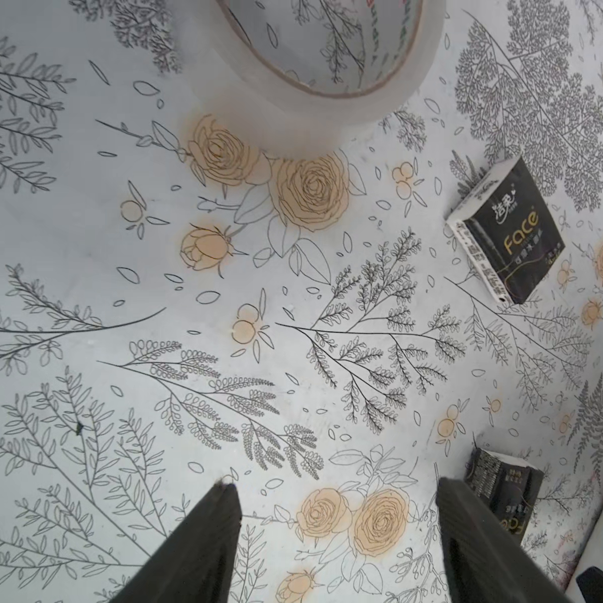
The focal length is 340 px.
Taking the half-hidden packet at <504, 490> as zero, is the gripper's sideways error toward the camera's left or right?
left

Seen through the front of a slide of this image, which side holds the angled packet at <507, 229>, left or right?
right

